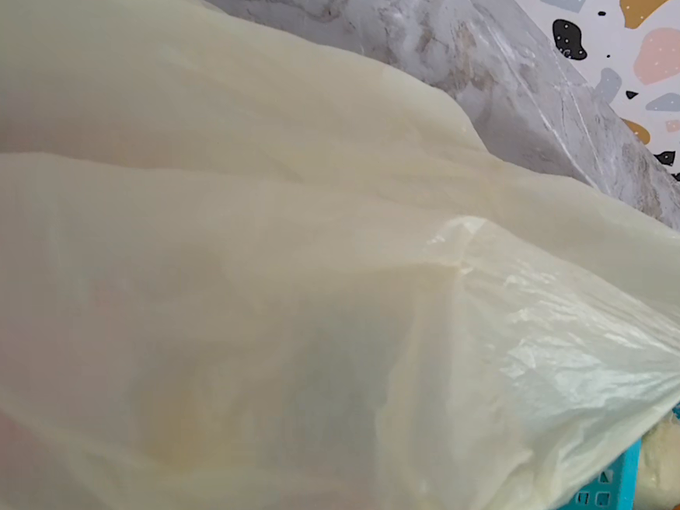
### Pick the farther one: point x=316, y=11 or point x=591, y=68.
point x=591, y=68

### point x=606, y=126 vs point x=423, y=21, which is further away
point x=606, y=126

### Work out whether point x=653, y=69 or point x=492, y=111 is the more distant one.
point x=653, y=69

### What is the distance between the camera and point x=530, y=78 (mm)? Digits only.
413

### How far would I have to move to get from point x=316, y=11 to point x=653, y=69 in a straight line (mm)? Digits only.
346

